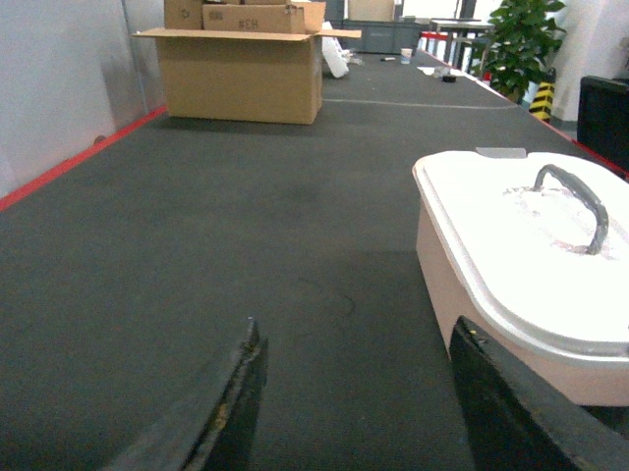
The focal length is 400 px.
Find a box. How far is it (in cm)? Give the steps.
Location: (260, 19)
Endpoints: (203, 18), (304, 19)
Apparent size = sqrt((304 - 203)^2 + (19 - 18)^2) = 101 px
True size ≈ 28.2 cm
Depth = focal length * true size / apparent size = 400 * 28.2 / 101 = 111.7 cm
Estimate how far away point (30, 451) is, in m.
0.350
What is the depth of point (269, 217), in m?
0.701
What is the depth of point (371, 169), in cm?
90.9
